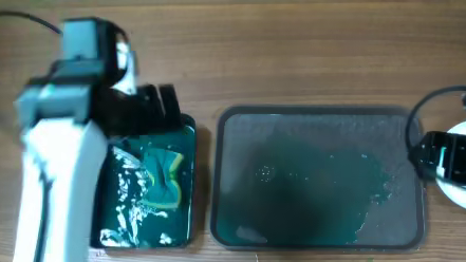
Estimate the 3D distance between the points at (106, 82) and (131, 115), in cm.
11.0
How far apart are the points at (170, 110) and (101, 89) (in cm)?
19.4
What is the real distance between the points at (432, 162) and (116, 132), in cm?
41.6
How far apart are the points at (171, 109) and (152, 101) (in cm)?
3.0
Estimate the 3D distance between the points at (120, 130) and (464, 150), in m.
0.446
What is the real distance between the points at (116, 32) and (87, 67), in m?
0.068
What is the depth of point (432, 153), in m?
0.641
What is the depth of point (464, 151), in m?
0.635
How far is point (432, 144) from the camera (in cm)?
63.9
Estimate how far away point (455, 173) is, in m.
0.634
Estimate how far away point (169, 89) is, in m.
0.695
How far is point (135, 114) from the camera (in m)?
0.633
